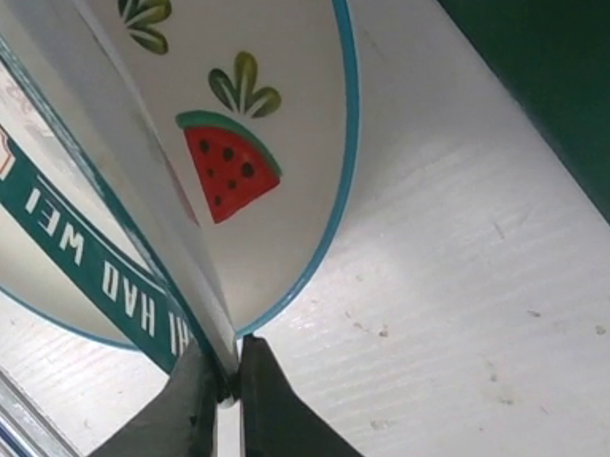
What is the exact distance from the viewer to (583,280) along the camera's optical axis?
184 millimetres

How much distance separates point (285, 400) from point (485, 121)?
0.100 meters

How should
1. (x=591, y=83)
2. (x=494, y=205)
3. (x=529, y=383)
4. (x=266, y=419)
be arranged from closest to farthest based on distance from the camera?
(x=266, y=419), (x=591, y=83), (x=494, y=205), (x=529, y=383)

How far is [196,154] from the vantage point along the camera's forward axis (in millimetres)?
208

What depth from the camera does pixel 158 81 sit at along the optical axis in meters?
0.201

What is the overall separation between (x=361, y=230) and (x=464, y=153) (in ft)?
0.131

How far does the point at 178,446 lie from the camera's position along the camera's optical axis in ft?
0.271

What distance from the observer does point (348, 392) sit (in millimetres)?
242

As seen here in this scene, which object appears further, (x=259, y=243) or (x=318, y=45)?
(x=259, y=243)

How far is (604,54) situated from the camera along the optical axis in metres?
0.155

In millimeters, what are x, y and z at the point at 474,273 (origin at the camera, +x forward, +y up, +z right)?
(196, -13, 47)

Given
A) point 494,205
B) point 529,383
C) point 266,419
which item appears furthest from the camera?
point 529,383

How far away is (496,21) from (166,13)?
0.086 metres

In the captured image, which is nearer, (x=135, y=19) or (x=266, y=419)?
(x=266, y=419)

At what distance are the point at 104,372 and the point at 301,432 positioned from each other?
0.773 ft

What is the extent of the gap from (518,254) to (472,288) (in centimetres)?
1.7

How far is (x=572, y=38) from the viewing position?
15.6 centimetres

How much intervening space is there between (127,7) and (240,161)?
2.10 inches

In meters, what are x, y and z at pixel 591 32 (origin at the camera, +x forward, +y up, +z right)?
(0.154, 0.041, 0.060)

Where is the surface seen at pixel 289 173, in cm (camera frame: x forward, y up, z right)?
(19.6, 1.5, -0.5)

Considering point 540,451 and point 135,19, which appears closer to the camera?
point 135,19

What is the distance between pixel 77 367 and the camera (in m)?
0.311

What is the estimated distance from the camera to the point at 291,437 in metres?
0.088
